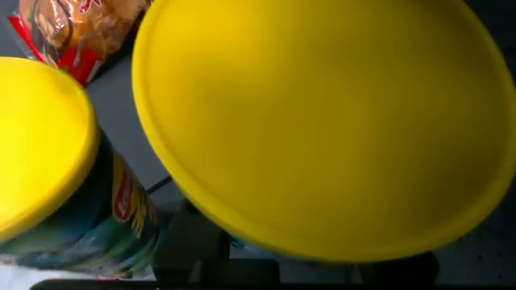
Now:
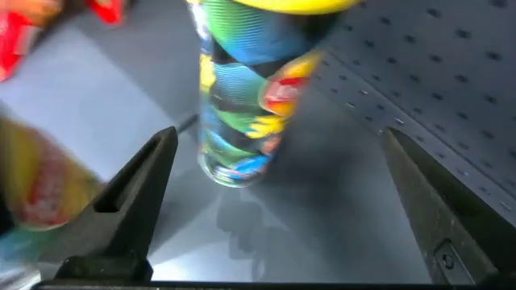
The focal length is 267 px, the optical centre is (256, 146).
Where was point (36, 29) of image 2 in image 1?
[99, 63]
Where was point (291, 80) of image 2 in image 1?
moved
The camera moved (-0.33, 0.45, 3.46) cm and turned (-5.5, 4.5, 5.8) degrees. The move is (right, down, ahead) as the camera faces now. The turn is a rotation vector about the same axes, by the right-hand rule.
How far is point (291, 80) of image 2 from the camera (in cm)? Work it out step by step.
Match in image 1: it moved, so can't triangulate
Depth by eye ≈ 11.4 cm
